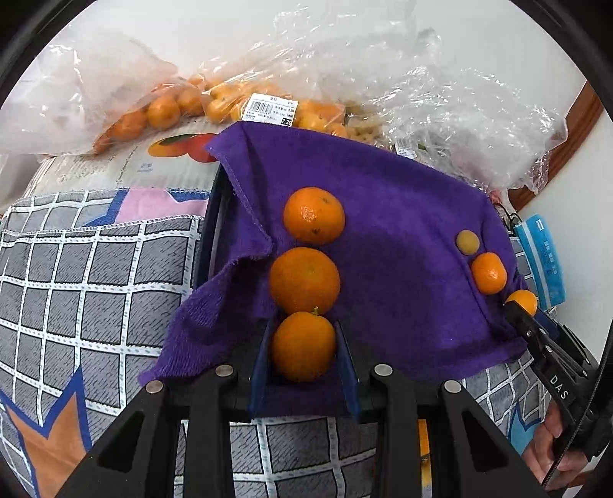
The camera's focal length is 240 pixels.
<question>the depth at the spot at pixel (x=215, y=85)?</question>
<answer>0.200 m</answer>
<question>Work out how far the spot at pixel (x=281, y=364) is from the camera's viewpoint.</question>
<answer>0.103 m</answer>
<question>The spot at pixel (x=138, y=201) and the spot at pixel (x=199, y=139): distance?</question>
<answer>0.095 m</answer>
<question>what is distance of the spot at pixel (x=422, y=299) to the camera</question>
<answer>0.172 m</answer>
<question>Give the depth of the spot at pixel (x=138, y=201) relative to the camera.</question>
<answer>0.149 m</answer>
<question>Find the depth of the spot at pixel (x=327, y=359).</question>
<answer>0.103 m</answer>
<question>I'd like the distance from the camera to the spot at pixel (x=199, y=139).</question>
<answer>0.199 m</answer>
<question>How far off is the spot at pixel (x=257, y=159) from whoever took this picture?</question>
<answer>0.175 m</answer>
